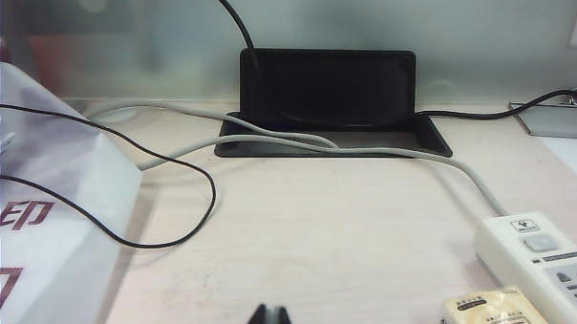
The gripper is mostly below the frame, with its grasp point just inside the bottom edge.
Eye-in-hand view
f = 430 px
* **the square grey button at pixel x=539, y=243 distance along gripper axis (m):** 0.167
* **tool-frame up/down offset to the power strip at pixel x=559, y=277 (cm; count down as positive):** 13.0
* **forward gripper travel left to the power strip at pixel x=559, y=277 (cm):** 13.6
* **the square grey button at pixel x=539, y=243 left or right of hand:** right
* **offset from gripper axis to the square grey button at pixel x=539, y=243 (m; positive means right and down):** [0.164, 0.130]
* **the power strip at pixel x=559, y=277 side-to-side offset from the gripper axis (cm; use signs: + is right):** 16.3
